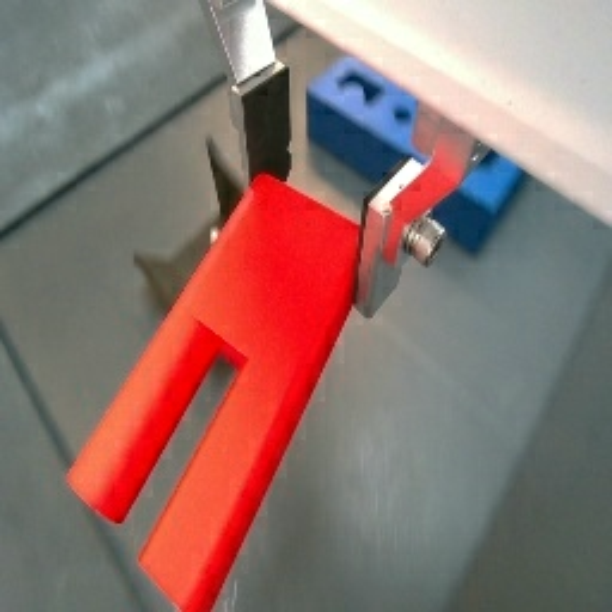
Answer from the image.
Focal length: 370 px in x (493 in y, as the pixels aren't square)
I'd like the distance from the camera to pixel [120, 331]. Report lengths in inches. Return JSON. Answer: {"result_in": 13.8}
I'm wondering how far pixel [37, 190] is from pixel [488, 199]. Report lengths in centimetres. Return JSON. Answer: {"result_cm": 48.3}
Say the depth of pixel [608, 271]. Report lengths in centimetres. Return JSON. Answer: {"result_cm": 35.4}
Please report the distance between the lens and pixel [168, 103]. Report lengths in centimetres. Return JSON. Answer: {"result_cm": 49.5}
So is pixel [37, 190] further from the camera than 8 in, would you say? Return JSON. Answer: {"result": true}
